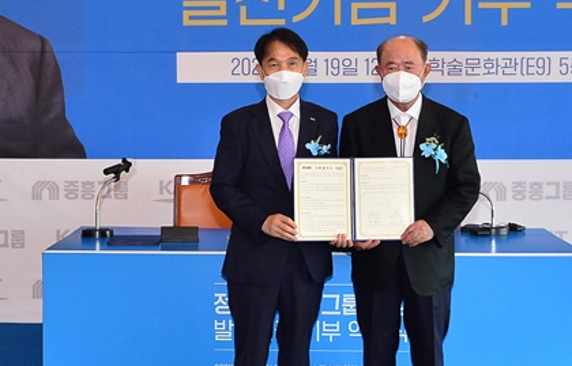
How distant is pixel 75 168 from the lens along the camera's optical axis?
5.60 m

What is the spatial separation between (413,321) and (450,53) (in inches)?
103

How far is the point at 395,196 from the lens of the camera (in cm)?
313

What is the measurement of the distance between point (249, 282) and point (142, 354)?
2.33 ft

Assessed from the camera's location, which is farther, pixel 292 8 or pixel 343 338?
pixel 292 8

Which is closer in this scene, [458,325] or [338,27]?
[458,325]

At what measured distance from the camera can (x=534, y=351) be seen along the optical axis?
3.64 m

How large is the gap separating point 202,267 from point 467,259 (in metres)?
1.01

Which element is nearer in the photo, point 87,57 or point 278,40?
point 278,40

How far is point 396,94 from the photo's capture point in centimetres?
318

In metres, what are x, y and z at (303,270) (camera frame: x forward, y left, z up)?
(3.23, -0.06, -0.30)

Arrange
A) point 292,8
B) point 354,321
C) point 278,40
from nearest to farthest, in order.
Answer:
point 278,40 → point 354,321 → point 292,8

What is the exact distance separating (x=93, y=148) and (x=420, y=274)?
2.95m

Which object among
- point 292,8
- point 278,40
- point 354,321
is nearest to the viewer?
point 278,40

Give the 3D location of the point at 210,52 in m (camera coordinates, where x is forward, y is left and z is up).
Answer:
(5.54, 0.45, 0.77)

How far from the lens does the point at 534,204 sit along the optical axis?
220 inches

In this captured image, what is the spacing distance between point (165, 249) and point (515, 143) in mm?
2659

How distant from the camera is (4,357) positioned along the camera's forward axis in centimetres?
473

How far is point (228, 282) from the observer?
3.29 metres

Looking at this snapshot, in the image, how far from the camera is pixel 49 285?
362 centimetres

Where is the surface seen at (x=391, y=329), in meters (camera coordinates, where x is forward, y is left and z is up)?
(3.27, -0.36, -0.50)

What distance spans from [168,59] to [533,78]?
2.13 m

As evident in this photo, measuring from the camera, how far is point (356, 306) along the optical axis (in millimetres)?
3418
